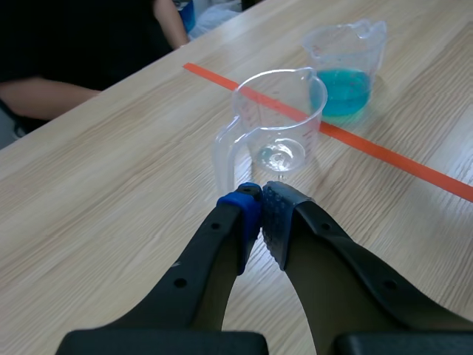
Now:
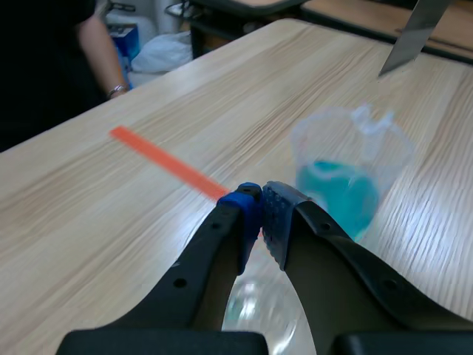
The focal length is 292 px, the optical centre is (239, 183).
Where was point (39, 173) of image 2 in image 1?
[141, 94]
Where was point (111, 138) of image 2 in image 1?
[183, 71]
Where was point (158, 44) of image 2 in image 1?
[212, 14]
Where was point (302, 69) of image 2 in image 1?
[333, 9]
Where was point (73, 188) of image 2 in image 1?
[163, 100]
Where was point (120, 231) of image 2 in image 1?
[195, 121]
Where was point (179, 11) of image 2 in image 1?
out of view
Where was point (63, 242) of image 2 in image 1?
[161, 128]
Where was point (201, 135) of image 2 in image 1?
[247, 64]
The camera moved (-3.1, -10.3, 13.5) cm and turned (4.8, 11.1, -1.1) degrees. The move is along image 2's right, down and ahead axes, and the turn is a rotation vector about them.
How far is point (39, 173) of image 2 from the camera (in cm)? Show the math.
In image 1: (141, 94)
Lens distortion: small
With the camera's turn undone = (141, 94) rotated by (-4.8, -11.1, 1.1) degrees = (78, 111)
Parallax in y = 111 - 173 = -62 px
Pixels from centre = 111 - 183 = -72 px
Depth = (focal length * move down - pixels from centre * move ahead) / parallax = (292 * (-10.3) - (-72) * 13.5) / (-62) = (-3007.6 - (-972)) / (-62) = -2035.6 / (-62) = 32.8 cm
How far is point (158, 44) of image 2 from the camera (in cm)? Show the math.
In image 1: (212, 14)
Lens distortion: small
With the camera's turn undone = (212, 14) rotated by (-4.8, -11.1, 1.1) degrees = (159, 39)
Parallax in y = 39 - 44 = -5 px, too small to triangulate
Estimated depth ≈ 201.8 cm
